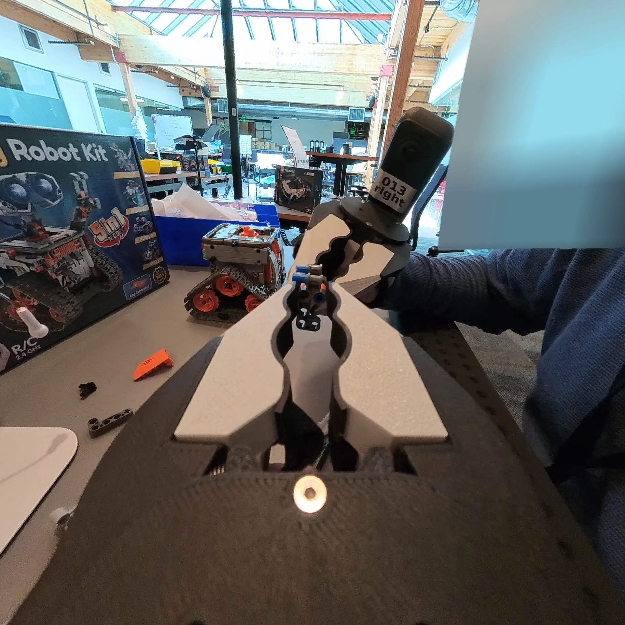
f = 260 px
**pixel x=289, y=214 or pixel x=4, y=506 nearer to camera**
pixel x=4, y=506

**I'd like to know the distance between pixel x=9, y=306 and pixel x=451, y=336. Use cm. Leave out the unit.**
51.7

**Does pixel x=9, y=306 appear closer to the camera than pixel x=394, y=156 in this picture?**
No

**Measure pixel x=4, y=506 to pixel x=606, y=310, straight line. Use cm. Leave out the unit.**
47.4

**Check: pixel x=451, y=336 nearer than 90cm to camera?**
Yes

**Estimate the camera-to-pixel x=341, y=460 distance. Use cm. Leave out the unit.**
22.2

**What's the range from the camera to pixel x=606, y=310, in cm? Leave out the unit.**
21.8

